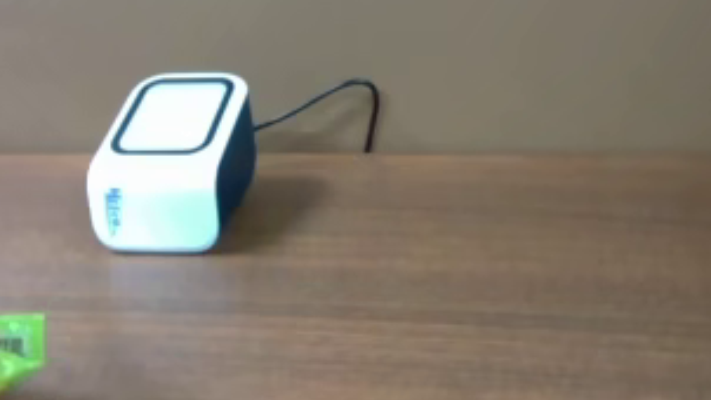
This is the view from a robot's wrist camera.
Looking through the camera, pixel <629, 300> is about 42.3 cm away.
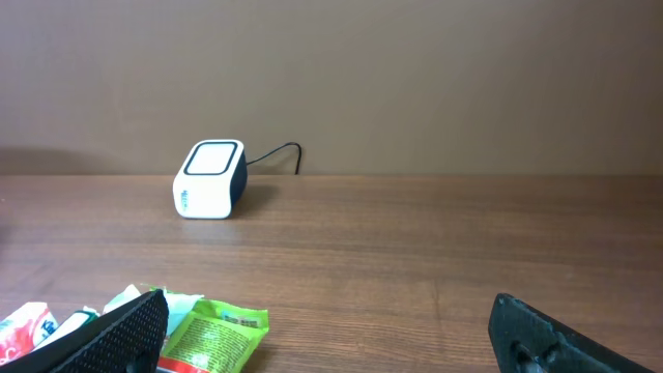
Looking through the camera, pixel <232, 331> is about 27.2 cm away.
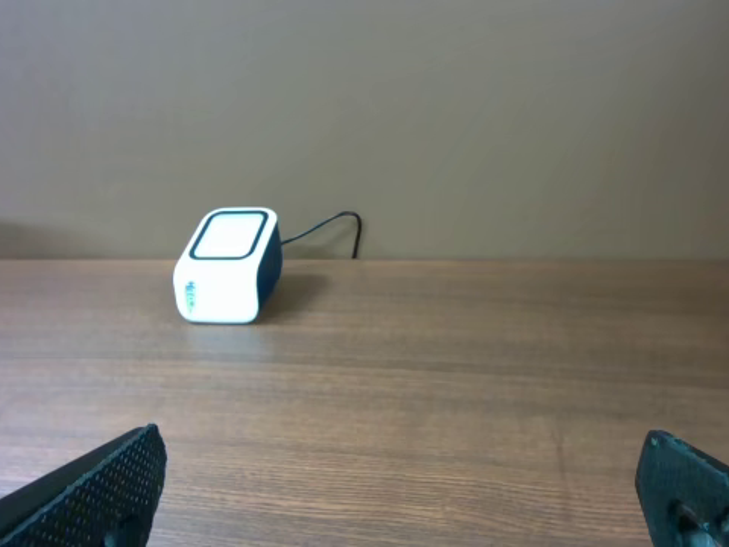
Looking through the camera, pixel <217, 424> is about 38.2 cm away.
